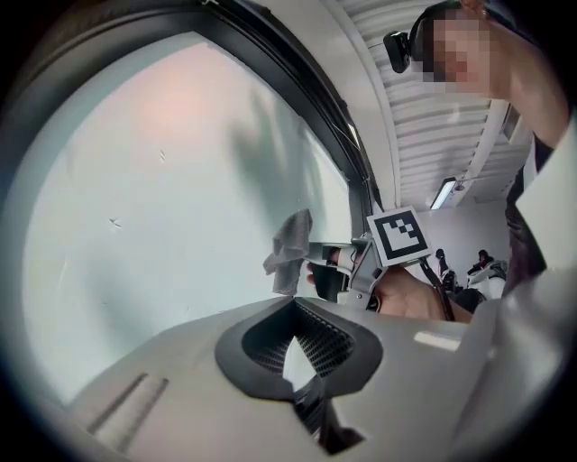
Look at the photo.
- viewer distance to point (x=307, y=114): 34.4 centimetres
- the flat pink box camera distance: flat pink box not found
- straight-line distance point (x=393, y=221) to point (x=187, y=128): 28.1 centimetres
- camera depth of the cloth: 17.5 centimetres
